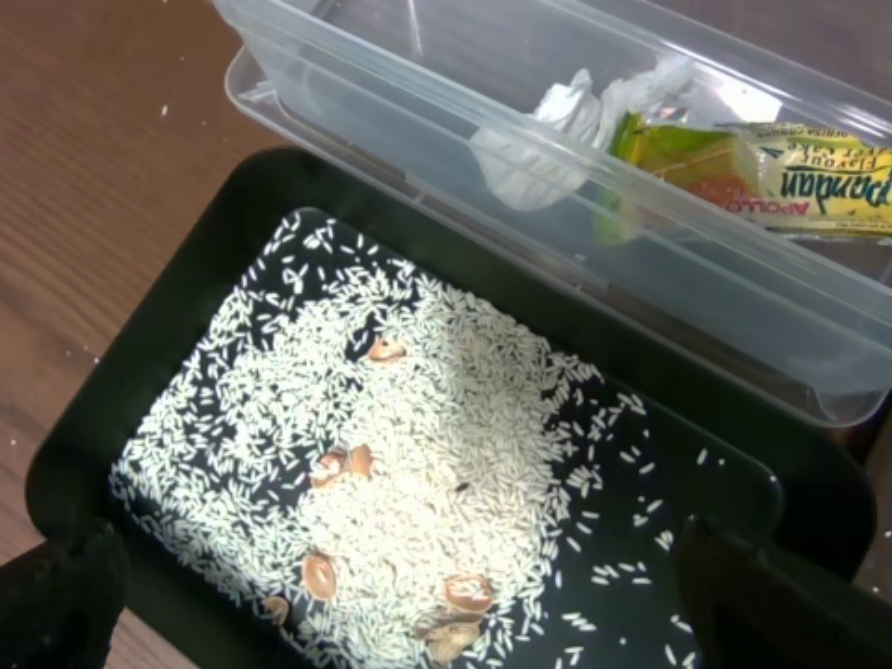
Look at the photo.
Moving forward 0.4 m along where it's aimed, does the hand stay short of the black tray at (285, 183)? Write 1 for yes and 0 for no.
0
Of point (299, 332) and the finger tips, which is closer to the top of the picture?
Point (299, 332).
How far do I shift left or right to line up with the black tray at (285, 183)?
4.9 cm to the left.
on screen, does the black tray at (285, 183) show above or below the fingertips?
Above.
